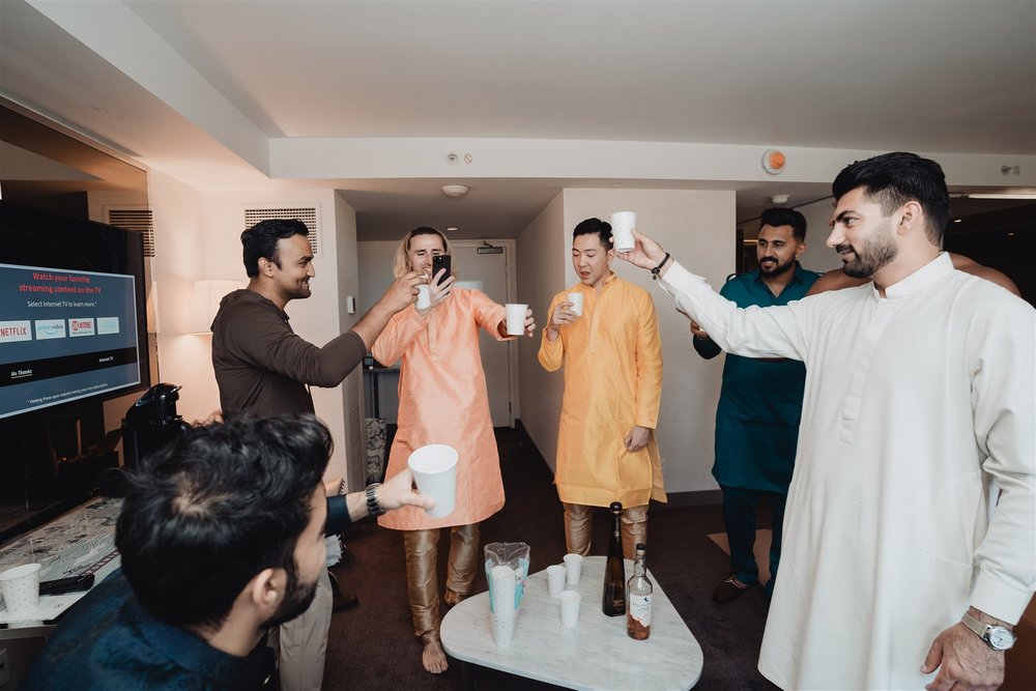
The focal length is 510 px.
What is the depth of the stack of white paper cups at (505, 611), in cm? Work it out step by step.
Edges: (503, 565), (503, 647)
True span ≈ 23.9 cm
Span in pixels = 647 − 565 = 82 px
Depth = focal length × true span / span in pixels = 510 × 23.9 / 82 = 148.6 cm
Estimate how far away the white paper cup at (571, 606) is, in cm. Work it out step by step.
Edges: (571, 589), (567, 627)
True span ≈ 11.6 cm
Span in pixels = √((571 − 567)² + (627 − 589)²) = 38 px
Depth = focal length × true span / span in pixels = 510 × 11.6 / 38 = 155.7 cm
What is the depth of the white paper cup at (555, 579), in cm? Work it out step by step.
Edges: (555, 564), (558, 598)
True span ≈ 11.4 cm
Span in pixels = √((558 − 555)² + (598 − 564)²) = 34 px
Depth = focal length × true span / span in pixels = 510 × 11.4 / 34 = 171.0 cm
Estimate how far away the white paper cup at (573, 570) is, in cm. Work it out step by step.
Edges: (573, 553), (573, 587)
True span ≈ 11.6 cm
Span in pixels = 587 − 553 = 34 px
Depth = focal length × true span / span in pixels = 510 × 11.6 / 34 = 174.0 cm
